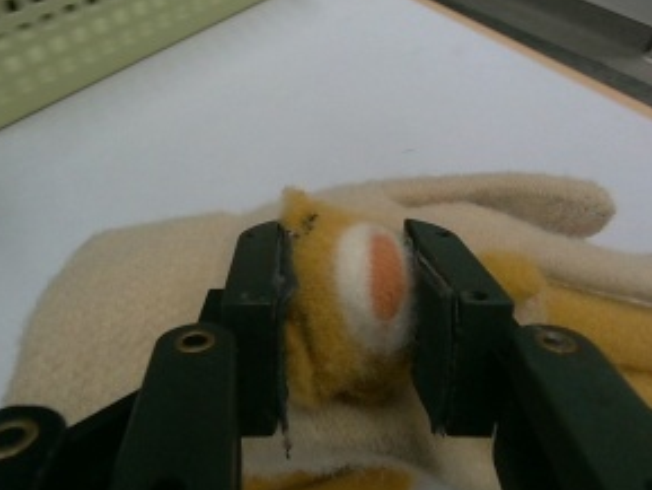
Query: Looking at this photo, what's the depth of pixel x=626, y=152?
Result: The depth is 0.300 metres.
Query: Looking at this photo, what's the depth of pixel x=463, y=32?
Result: The depth is 0.369 metres.
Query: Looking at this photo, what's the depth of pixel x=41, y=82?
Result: The depth is 0.304 metres.
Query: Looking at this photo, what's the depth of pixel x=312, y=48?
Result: The depth is 0.356 metres.
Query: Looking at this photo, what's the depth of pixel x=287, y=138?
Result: The depth is 0.302 metres.
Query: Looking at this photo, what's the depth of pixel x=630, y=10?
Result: The depth is 1.342 metres.
